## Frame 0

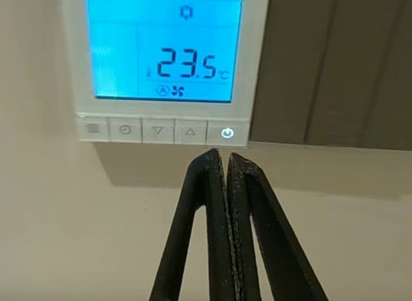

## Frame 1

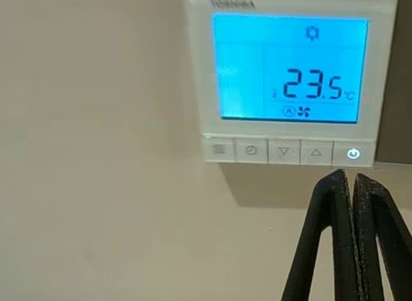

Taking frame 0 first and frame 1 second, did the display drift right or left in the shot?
right
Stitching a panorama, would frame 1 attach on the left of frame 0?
yes
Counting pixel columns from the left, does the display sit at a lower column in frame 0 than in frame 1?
yes
